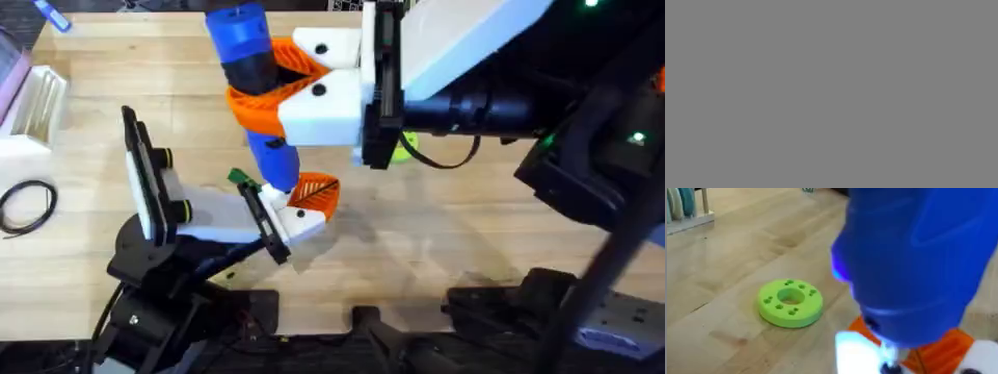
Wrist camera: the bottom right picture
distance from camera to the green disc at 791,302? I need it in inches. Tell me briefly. The distance from the camera to the green disc at 791,302 is 17 inches.
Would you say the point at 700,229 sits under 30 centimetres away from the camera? no
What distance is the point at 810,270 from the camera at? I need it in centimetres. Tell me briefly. The distance from the camera to the point at 810,270 is 52 centimetres.
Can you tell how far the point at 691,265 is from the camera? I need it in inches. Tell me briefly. Measured from the camera, the point at 691,265 is 19 inches away.
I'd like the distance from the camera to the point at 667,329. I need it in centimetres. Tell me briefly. In camera coordinates, the point at 667,329 has a depth of 37 centimetres.
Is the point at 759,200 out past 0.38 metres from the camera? yes
